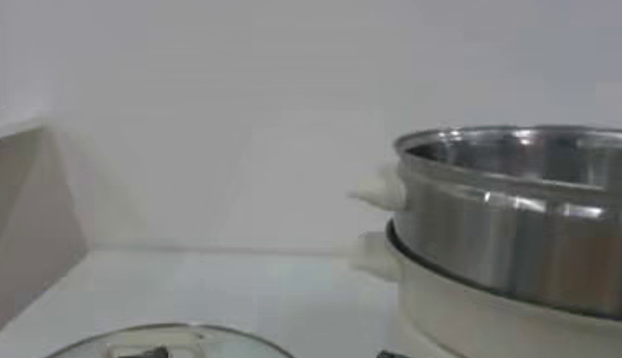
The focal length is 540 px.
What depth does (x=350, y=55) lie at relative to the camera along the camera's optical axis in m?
0.763

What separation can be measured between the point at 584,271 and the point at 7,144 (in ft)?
2.626

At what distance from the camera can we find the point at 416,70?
763 millimetres

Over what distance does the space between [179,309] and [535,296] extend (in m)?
0.430

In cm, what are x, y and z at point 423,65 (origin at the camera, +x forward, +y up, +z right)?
(76.2, 15.1, 14.8)

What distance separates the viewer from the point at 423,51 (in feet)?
2.489

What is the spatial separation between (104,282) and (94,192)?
6.97 inches

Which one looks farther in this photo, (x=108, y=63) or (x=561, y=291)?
(x=108, y=63)

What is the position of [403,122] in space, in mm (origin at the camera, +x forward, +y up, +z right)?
(777, 76, 125)

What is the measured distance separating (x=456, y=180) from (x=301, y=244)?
0.482 meters

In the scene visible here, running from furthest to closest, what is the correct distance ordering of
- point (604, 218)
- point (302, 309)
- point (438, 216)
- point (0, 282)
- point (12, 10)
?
point (0, 282)
point (12, 10)
point (302, 309)
point (438, 216)
point (604, 218)

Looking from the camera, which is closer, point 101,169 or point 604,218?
point 604,218

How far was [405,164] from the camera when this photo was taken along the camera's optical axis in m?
0.415

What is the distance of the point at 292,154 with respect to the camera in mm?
793

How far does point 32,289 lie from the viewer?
33.73 inches

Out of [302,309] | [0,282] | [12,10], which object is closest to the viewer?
[302,309]

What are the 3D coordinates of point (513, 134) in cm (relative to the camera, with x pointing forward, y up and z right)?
(54.5, 4.1, 19.2)

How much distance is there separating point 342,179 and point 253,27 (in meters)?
0.245

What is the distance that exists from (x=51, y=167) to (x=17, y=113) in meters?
0.095

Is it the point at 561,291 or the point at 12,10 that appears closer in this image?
the point at 561,291

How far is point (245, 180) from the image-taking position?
0.803 metres

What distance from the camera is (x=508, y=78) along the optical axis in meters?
0.761

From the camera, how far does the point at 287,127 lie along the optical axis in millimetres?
785
